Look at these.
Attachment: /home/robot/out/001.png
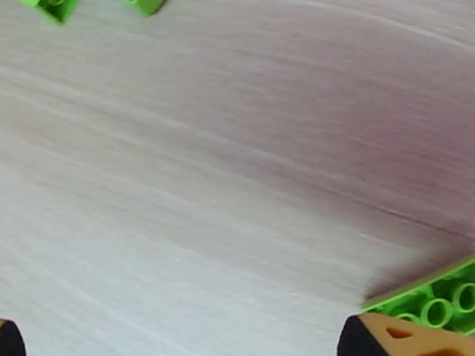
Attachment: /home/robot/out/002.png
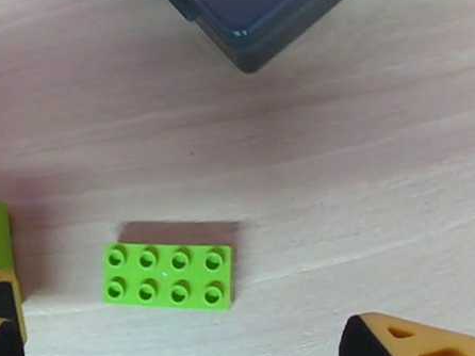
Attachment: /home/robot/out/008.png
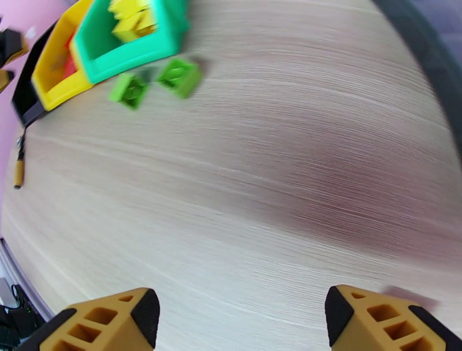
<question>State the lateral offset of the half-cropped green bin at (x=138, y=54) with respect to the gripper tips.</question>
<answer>Left by 0.103 m</answer>
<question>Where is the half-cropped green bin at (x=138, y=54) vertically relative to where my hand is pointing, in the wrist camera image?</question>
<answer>Up by 0.105 m</answer>
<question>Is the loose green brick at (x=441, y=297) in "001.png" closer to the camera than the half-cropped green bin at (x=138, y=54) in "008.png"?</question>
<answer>Yes</answer>
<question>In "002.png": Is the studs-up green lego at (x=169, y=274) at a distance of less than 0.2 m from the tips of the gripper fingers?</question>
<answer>Yes</answer>
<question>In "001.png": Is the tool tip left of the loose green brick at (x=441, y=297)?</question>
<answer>Yes</answer>
